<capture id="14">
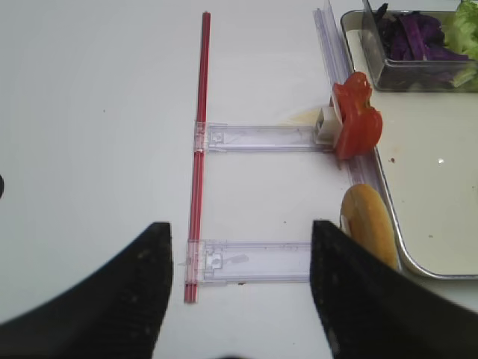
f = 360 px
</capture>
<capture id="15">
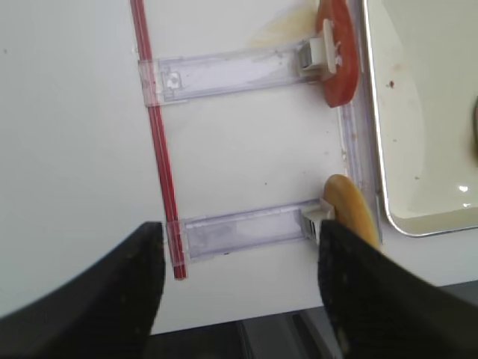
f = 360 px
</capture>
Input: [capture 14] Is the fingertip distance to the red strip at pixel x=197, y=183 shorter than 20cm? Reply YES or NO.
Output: NO
